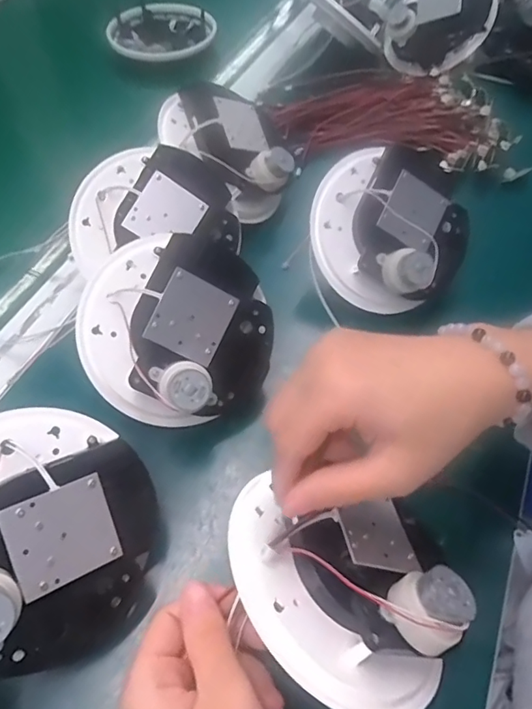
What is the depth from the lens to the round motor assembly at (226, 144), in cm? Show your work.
Edge pixels: (167, 99), (277, 209)
True span across the view ≈ 13.6 cm
Span in the image = √((277 − 167)² + (209 − 99)²) = 156 px
Focal length ≈ 500 px
Depth = focal length × true span / span in the image = 500 × 13.6 / 156 = 43.6 cm
